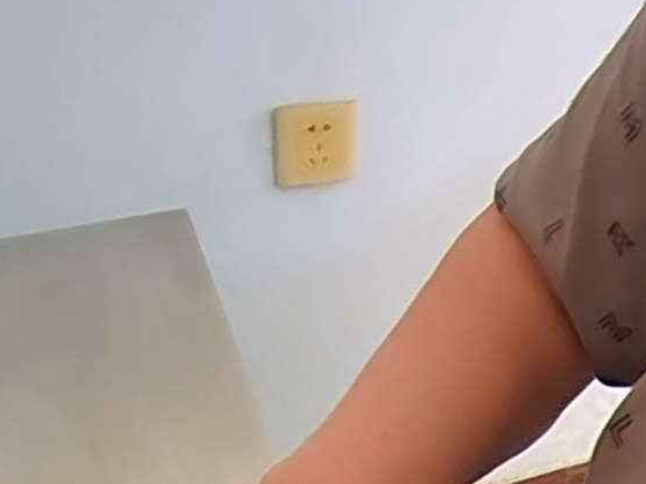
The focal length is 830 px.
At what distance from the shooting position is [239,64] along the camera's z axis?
0.692 m

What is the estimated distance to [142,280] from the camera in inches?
19.78

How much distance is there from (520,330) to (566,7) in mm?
674

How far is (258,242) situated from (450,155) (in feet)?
0.789

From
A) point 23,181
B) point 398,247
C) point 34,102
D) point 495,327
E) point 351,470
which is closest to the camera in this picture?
point 351,470

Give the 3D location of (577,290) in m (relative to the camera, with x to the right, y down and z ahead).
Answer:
(0.103, 0.020, 0.333)

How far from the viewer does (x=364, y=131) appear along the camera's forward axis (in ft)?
2.770

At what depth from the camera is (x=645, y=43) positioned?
0.285 metres

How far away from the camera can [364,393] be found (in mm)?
316

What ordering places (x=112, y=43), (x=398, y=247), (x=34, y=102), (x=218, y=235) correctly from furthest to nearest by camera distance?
(x=398, y=247)
(x=218, y=235)
(x=34, y=102)
(x=112, y=43)

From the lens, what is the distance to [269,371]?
89.6 cm

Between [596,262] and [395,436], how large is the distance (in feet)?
0.341

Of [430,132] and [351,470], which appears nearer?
[351,470]

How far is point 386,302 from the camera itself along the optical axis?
3.089 feet

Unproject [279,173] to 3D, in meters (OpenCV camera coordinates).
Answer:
(-0.046, -0.072, 0.879)

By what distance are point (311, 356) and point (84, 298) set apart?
443 mm

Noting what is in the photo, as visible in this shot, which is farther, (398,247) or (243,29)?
(398,247)

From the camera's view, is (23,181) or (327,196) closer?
(23,181)

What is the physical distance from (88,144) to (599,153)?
0.456 metres

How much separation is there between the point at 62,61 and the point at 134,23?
0.160 ft

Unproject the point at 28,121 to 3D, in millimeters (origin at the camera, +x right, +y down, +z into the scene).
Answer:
(-204, -83, 587)

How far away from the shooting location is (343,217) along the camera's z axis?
2.903 ft

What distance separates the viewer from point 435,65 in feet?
2.754
